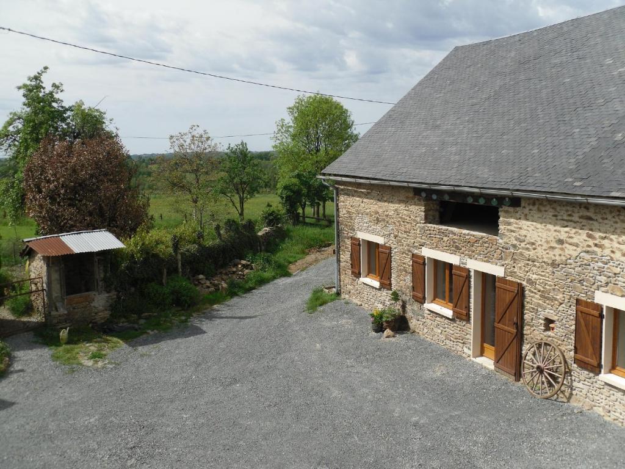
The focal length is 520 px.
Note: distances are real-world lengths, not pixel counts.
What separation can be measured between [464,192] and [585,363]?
371cm

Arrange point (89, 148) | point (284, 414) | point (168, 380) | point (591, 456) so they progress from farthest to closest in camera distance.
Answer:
1. point (89, 148)
2. point (168, 380)
3. point (284, 414)
4. point (591, 456)

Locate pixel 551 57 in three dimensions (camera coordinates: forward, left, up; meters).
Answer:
(12.16, -5.59, 4.15)

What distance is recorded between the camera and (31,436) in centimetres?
862

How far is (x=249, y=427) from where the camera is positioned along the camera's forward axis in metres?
8.80

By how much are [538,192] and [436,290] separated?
4.01 m

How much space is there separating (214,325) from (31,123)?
13965 millimetres

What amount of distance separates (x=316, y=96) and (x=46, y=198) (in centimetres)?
2022

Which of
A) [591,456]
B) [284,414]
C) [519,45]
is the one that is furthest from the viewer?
[519,45]

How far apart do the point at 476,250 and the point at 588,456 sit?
13.8ft

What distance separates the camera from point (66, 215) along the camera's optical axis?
55.7ft

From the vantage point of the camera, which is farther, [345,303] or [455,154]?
[345,303]

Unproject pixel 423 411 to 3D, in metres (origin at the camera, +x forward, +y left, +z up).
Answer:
(9.04, -1.94, -3.07)

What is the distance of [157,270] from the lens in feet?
51.8

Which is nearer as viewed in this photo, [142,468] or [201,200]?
[142,468]

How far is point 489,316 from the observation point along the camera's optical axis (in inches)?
421

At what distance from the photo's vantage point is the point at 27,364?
445 inches

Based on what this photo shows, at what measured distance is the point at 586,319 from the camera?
8.30 meters

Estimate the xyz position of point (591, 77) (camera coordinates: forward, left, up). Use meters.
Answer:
(10.60, -5.68, 3.19)

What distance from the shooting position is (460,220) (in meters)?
12.3

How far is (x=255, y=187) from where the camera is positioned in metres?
29.7

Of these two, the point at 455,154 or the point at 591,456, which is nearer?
the point at 591,456

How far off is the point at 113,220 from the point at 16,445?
10.6 m
